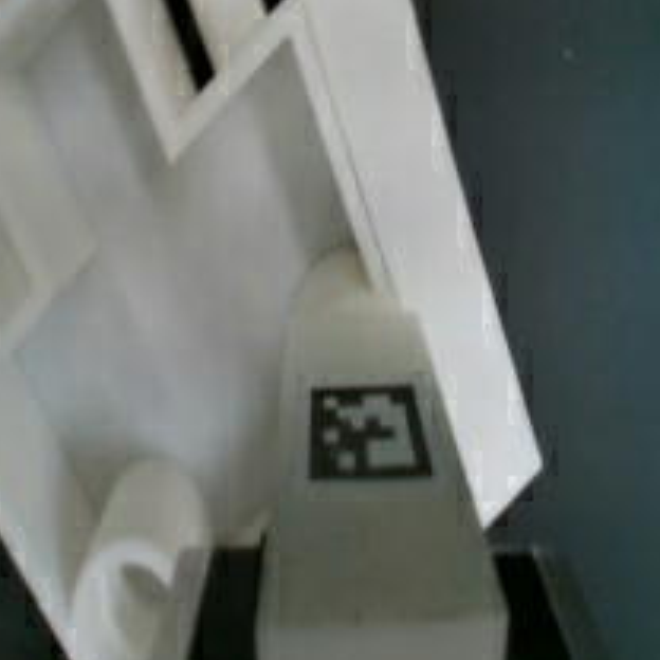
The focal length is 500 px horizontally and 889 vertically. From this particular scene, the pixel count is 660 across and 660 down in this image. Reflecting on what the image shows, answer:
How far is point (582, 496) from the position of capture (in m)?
0.171

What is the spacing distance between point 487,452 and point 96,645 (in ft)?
0.363

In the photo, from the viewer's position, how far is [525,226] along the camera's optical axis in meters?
0.153

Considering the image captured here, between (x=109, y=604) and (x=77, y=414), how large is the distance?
1.31 inches

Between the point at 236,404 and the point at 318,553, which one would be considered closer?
the point at 318,553

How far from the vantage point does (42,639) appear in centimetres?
16.7

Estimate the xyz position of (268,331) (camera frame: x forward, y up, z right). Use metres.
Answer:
(0.152, 0.000, -0.019)

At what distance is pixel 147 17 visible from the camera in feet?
0.398

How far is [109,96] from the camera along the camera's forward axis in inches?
5.43

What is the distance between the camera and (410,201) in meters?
0.119

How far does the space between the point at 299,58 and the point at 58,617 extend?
0.104m

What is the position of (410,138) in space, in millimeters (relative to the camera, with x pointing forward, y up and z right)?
(116, 25, 19)

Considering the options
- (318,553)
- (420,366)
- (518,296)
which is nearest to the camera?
(318,553)

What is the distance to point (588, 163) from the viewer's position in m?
0.150

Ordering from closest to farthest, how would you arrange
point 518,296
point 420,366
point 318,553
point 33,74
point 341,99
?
point 318,553 < point 420,366 < point 341,99 < point 33,74 < point 518,296

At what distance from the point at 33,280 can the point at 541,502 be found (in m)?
0.156

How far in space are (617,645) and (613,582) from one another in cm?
1.6

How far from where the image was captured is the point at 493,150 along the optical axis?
148 millimetres

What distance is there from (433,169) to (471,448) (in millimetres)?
43

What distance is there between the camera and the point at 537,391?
0.534 ft

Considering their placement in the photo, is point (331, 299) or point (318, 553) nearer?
point (318, 553)

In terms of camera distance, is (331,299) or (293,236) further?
(293,236)

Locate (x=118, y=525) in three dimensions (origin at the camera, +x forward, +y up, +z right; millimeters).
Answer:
(137, -30, -57)
